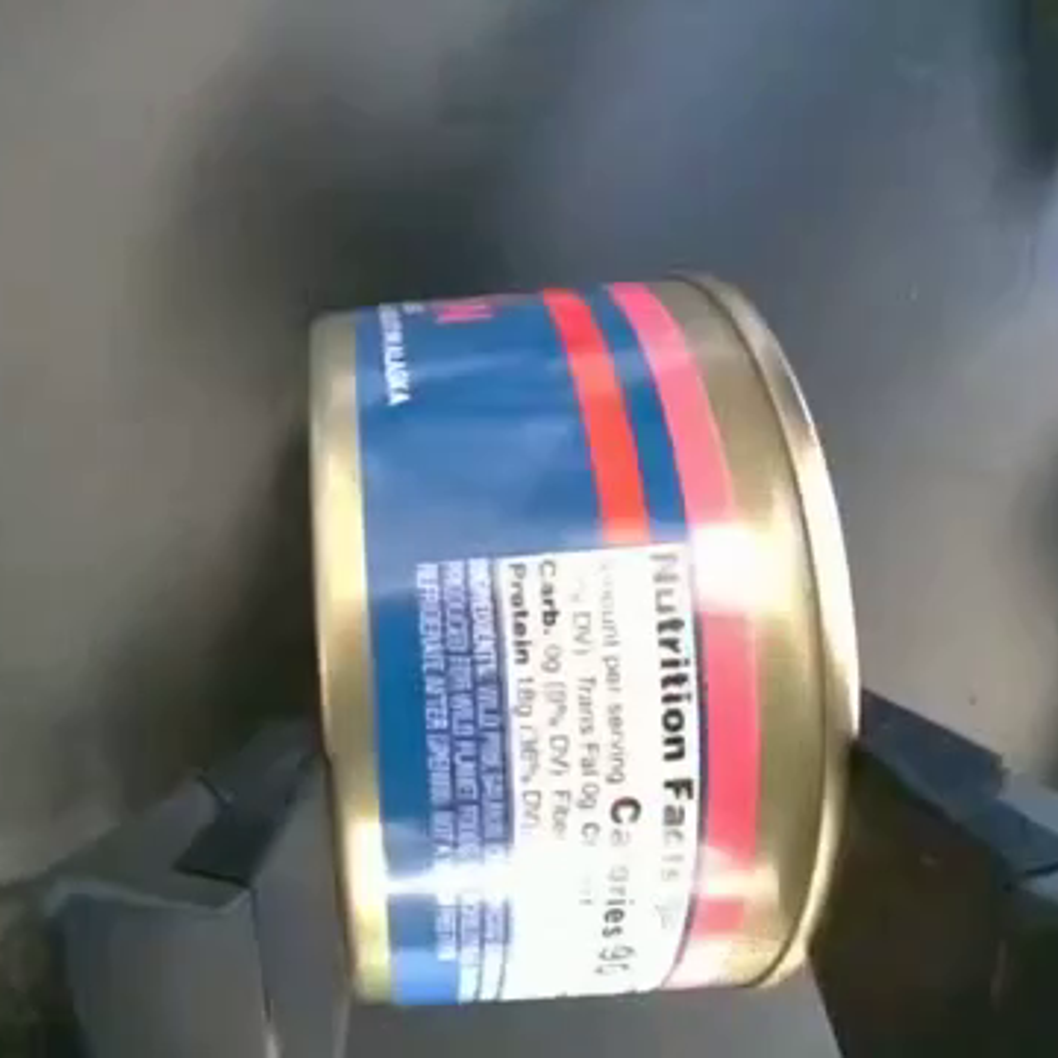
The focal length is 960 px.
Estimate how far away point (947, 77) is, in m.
0.200
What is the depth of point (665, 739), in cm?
8.1
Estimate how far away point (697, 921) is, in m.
0.086
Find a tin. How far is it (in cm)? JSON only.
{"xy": [586, 648], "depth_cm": 8.1}
